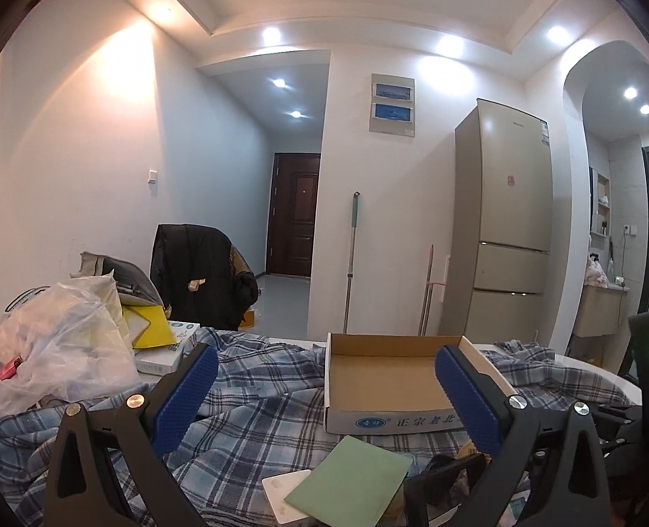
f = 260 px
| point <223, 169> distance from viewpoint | 2.7 meters |
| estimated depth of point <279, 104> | 2.9 meters |
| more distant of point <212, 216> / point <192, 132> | point <212, 216> |
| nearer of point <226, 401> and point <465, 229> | point <226, 401> |
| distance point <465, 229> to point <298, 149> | 3.6 meters |
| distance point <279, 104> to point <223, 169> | 1.1 meters |
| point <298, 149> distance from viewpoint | 4.3 meters |
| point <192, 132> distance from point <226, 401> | 2.5 meters |
